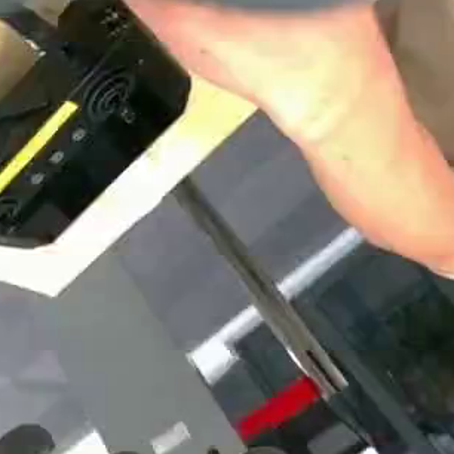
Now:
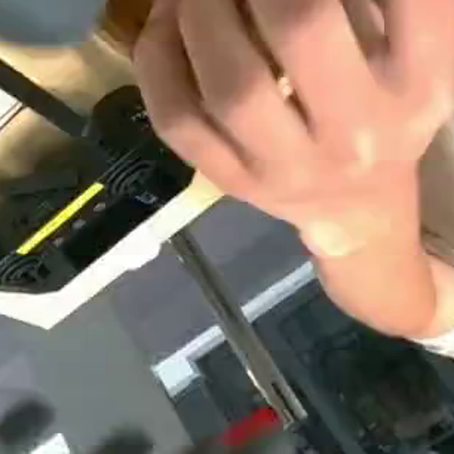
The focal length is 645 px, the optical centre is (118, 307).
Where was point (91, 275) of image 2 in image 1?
[88, 226]
